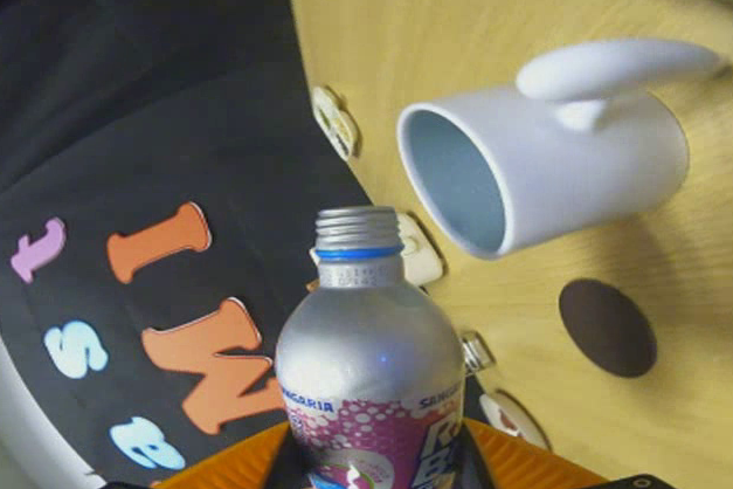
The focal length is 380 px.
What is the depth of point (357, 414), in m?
0.102
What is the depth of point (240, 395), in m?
0.779
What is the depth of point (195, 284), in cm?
72.8
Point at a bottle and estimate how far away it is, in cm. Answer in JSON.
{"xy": [370, 383], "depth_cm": 10.0}
